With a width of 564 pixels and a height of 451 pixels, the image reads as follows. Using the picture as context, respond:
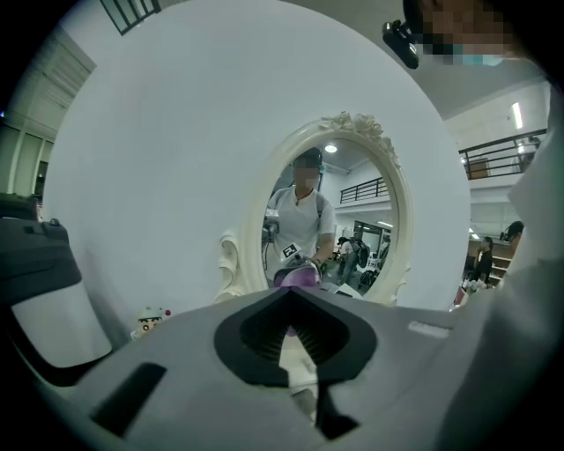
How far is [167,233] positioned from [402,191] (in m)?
0.70

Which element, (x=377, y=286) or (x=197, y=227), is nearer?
(x=197, y=227)

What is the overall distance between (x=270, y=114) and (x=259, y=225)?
284mm

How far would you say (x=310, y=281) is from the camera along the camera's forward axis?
1.006 feet

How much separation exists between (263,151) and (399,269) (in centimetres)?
56.3

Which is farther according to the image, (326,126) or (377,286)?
(377,286)

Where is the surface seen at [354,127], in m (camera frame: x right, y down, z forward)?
(0.195, -0.273, 0.305)

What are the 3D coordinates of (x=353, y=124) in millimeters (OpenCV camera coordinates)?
(192, -279, 302)

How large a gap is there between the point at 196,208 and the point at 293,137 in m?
0.28

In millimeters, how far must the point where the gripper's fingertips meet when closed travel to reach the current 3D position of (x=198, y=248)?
276

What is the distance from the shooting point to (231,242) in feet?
0.88

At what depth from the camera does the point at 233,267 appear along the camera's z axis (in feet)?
0.92

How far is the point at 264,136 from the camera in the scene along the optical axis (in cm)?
28.5

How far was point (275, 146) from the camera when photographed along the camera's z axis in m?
0.29

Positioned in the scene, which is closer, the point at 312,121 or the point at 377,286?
the point at 312,121

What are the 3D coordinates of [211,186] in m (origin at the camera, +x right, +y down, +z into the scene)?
(-0.169, -0.085, 0.277)

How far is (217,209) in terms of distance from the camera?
28.2 centimetres

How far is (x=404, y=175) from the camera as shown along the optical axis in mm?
351

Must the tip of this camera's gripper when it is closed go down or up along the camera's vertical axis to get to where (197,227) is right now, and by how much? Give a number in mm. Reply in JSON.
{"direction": "up", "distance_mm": 43}

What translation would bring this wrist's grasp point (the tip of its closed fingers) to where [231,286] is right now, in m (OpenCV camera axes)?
(-0.137, 0.097, 0.176)

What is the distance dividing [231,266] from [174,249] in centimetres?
15.8

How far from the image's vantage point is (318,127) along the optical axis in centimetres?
29.3

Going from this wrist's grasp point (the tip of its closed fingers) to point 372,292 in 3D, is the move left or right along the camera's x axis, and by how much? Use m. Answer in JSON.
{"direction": "right", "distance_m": 0.296}

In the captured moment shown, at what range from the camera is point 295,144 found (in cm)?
28.7

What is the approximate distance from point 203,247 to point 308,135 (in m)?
0.37
